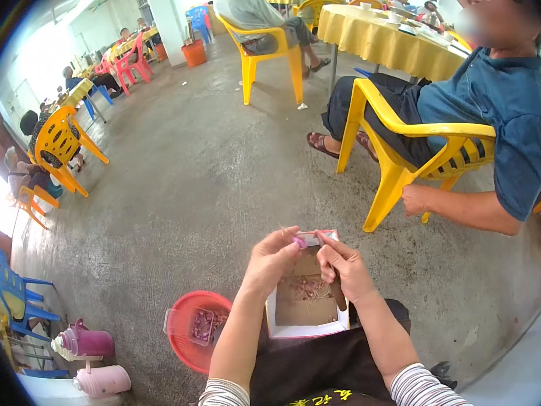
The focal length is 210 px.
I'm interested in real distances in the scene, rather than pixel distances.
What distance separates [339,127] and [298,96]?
0.69 m

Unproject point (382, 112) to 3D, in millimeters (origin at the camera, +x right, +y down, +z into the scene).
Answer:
(285, -241, 447)

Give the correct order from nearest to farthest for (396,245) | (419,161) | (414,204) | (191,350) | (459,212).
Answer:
(459,212), (414,204), (419,161), (191,350), (396,245)

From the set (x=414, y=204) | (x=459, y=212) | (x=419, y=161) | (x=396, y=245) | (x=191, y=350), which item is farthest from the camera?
(x=396, y=245)

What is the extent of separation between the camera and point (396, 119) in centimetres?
42.2

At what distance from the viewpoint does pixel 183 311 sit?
0.72m

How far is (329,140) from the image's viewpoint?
107.7 centimetres

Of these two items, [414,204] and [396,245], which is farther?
[396,245]

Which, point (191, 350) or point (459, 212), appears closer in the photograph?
point (459, 212)

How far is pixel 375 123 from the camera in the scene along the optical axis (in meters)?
0.62

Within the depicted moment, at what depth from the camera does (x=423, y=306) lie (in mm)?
665

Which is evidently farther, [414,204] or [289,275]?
[289,275]

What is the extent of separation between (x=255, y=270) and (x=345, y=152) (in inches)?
30.07

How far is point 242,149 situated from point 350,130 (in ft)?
2.19

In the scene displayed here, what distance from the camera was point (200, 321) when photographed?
30.33 inches

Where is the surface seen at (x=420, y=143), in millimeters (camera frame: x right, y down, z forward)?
(435, -183, 476)

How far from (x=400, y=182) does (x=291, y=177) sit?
57.2cm

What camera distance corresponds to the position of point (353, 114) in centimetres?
69.9

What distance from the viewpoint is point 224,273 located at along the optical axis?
0.89 metres

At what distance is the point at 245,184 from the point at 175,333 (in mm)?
803

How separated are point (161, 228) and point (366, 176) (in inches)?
45.57

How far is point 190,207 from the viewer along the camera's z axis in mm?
1077

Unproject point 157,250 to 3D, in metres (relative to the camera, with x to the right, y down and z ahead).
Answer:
(-0.611, 0.244, 0.974)
